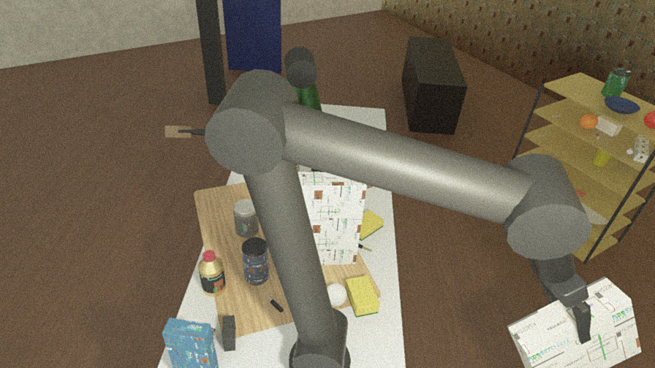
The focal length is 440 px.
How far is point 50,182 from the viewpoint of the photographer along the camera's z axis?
253.2 cm

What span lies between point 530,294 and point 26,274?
7.669 ft

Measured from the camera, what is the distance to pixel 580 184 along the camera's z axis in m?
2.292

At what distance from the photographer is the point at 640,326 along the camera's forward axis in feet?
6.555

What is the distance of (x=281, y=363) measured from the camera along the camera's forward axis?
1.012m

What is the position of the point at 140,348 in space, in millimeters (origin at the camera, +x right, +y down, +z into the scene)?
(-749, 661, 1782)

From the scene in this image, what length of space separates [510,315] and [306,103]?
144.9cm

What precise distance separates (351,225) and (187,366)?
0.500 metres

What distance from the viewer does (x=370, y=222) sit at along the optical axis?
53.05 inches

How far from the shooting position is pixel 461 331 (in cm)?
192.3

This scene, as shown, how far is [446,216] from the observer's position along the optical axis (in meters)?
2.493

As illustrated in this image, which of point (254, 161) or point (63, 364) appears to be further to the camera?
point (63, 364)

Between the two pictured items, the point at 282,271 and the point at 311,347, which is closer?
the point at 282,271

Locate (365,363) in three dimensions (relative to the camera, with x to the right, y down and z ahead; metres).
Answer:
(0.088, 0.415, 1.023)

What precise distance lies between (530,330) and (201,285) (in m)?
0.768

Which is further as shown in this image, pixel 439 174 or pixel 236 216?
pixel 236 216

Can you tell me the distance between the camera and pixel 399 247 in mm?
2287
